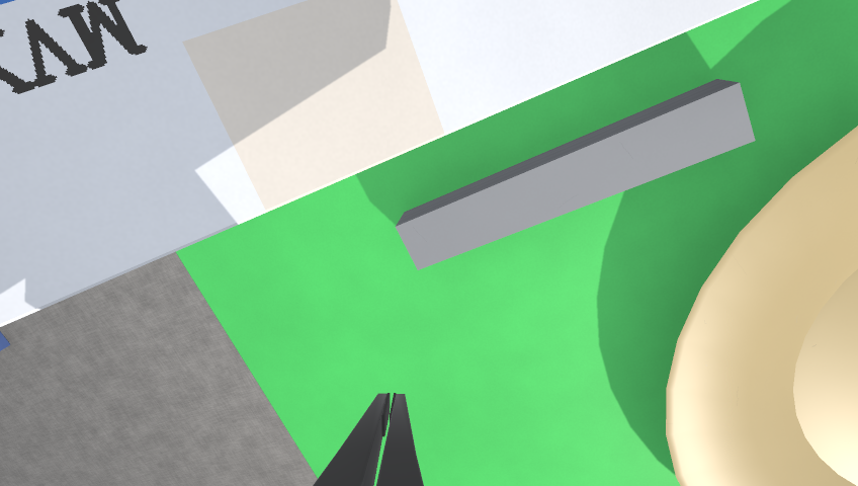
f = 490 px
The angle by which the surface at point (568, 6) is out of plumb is 60 deg.
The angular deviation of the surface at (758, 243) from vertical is 69 deg.
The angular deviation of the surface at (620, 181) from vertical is 90 deg.
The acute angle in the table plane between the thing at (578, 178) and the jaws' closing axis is 26 deg.
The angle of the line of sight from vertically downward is 23 deg.
